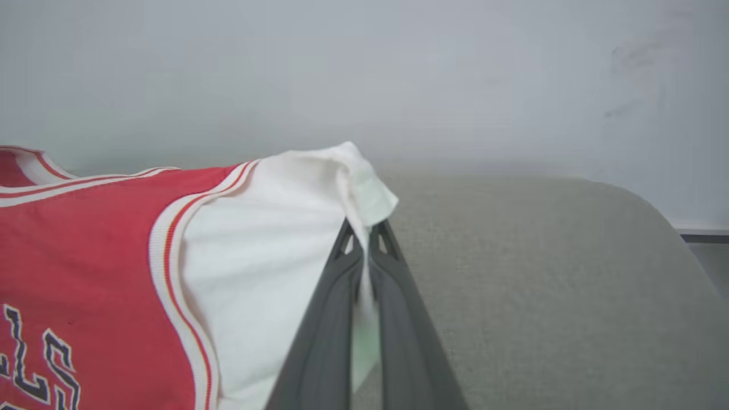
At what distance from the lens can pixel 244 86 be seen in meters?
0.46

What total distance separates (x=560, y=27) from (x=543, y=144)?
7.97 inches

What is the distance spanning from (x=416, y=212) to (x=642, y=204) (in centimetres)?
27.9

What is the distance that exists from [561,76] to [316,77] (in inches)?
14.62

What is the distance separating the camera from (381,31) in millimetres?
380

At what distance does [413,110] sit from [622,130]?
0.36 meters

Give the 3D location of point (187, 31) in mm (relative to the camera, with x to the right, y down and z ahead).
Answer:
(-257, -251, 397)

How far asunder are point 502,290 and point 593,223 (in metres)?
0.15

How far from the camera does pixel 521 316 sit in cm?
24.0

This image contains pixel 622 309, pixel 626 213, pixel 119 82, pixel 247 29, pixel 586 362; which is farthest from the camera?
pixel 119 82

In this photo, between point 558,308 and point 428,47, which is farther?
point 428,47

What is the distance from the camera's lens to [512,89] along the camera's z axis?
42.6cm

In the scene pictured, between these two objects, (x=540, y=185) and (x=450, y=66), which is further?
(x=450, y=66)

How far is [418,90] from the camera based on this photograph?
0.44 metres

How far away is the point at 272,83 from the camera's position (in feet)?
1.49

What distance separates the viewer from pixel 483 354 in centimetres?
22.2

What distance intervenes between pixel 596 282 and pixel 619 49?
13.22 inches

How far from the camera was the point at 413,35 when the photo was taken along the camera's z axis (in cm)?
38.0

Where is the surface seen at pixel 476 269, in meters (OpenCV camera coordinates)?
(0.110, 0.066, 0.268)

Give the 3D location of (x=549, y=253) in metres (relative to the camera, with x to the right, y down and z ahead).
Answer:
(0.190, 0.052, 0.278)

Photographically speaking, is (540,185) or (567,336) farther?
(540,185)

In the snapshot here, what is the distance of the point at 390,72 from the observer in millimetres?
422

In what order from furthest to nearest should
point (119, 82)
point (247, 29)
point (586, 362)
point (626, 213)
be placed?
point (119, 82) > point (247, 29) > point (626, 213) > point (586, 362)
